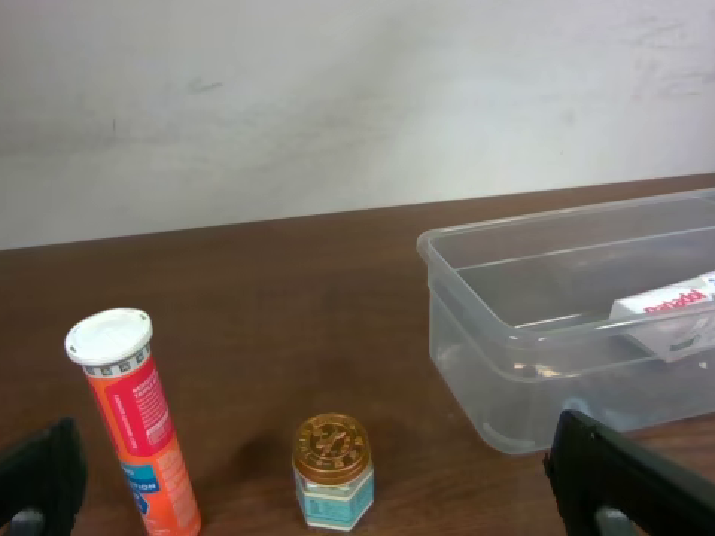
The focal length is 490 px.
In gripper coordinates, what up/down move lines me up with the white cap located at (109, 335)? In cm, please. down by 3.9
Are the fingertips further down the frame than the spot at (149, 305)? yes
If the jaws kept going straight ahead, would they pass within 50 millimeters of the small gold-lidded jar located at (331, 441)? no
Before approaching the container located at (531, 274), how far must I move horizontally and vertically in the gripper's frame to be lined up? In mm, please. right by 162 and down by 95
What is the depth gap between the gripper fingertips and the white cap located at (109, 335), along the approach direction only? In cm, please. 9.4
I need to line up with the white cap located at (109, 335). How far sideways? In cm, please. left by 8.6
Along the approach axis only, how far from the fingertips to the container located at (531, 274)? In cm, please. 26.2
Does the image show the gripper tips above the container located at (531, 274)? no
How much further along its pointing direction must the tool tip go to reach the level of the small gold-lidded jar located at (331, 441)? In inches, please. 4.4
